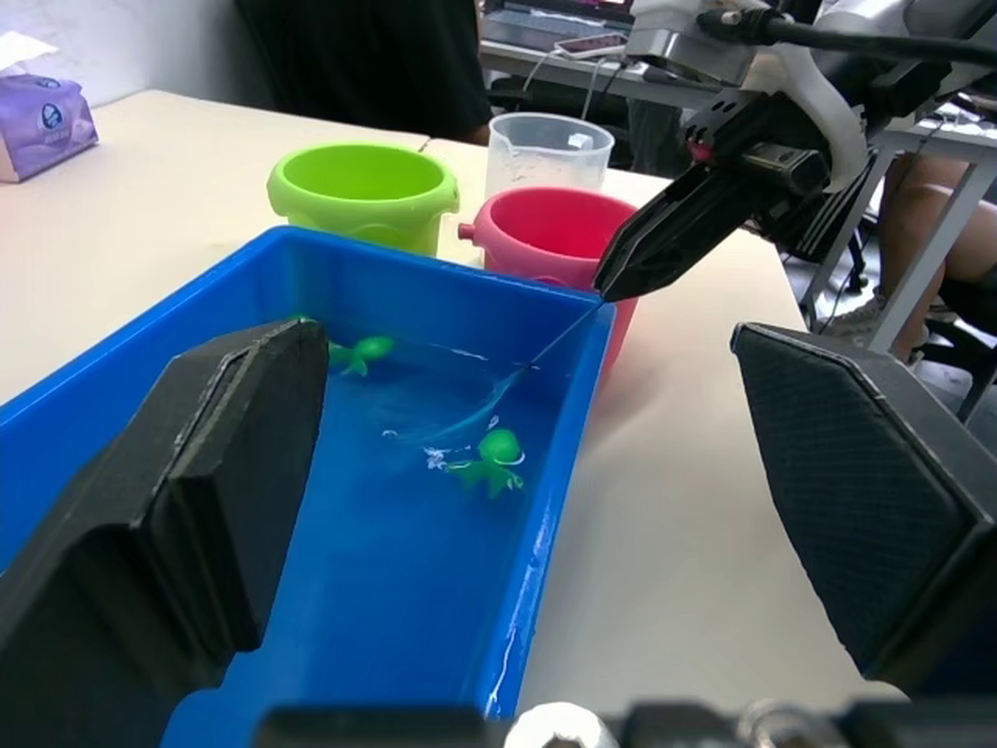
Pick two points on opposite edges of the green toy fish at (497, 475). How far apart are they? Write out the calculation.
Physical span ≈ 2.3 cm
Edges: (478, 450), (509, 490)
Span in the image = √((509 - 478)² + (490 - 450)²) = 51 px
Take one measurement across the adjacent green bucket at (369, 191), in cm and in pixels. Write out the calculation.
Physical span ≈ 11.0 cm
Edges: (274, 168), (453, 211)
Span in the image = √((453 - 274)² + (211 - 168)²) = 184 px
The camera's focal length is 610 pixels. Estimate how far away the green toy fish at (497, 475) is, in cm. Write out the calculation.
Distance from the camera = focal length · physical span / span in the image = 610 · 2.3 / 51 = 27.5 cm
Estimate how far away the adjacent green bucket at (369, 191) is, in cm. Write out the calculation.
Distance from the camera = focal length · physical span / span in the image = 610 · 11.0 / 184 = 36.5 cm
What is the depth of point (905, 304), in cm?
121.1
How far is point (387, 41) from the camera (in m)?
0.913
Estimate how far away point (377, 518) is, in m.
0.254
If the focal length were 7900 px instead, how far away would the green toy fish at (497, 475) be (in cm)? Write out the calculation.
Distance from the camera = focal length · physical span / span in the image = 7900 · 2.3 / 51 = 356.3 cm
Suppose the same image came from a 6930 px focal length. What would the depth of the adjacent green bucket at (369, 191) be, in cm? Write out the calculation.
Distance from the camera = focal length · physical span / span in the image = 6930 · 11.0 / 184 = 414.3 cm
